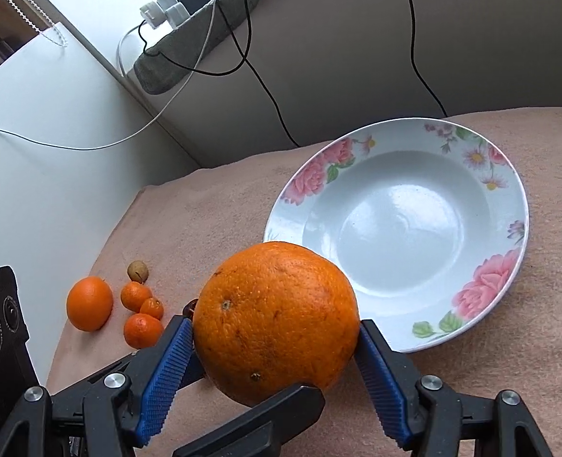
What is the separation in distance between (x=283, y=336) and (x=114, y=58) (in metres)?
0.61

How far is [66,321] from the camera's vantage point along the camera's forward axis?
0.37 metres

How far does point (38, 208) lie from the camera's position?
35.1 cm

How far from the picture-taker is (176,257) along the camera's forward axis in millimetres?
324

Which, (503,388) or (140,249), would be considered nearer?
(503,388)

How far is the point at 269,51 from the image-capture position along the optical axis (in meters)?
0.36

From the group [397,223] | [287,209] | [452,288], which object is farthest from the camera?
[287,209]

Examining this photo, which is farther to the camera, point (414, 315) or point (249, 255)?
point (414, 315)

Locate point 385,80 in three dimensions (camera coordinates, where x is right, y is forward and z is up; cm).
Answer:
(14.1, 34.5, 19.9)

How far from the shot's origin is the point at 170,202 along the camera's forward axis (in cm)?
41.5

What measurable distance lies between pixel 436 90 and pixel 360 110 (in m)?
0.12

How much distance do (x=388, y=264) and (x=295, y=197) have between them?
90 mm

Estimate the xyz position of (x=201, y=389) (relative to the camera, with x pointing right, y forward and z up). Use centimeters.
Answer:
(-6.1, 19.7, -12.3)

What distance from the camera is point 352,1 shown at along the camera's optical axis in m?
0.27

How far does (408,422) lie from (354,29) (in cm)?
38.9

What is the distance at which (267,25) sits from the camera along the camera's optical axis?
0.33 meters

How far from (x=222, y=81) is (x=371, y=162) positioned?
0.32 m

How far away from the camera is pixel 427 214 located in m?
0.19

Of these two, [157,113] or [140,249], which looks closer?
[140,249]

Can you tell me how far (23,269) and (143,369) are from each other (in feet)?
1.41

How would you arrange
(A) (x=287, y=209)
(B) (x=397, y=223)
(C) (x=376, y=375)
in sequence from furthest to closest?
1. (A) (x=287, y=209)
2. (B) (x=397, y=223)
3. (C) (x=376, y=375)

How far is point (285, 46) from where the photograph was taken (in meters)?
0.35

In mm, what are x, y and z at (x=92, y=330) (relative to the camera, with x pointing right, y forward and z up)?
(-253, 322, -134)
